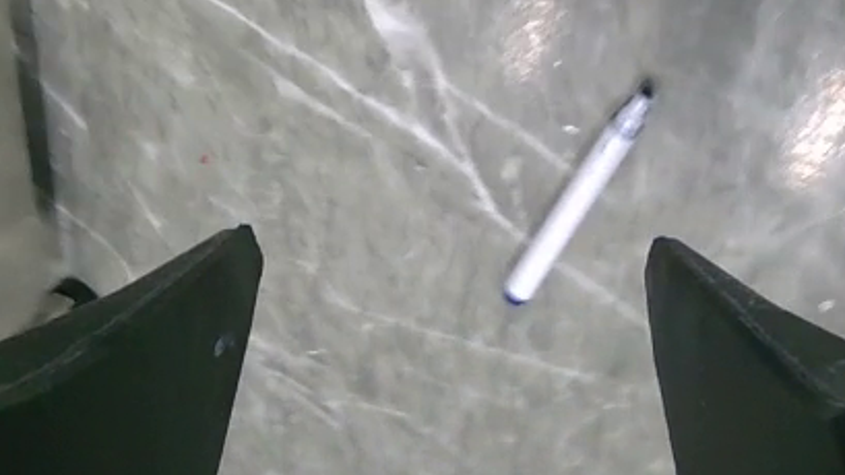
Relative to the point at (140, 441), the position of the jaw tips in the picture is higher.
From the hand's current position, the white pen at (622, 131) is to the right.
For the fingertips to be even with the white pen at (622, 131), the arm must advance 64 mm.
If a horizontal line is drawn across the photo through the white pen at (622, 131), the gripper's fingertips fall below it.
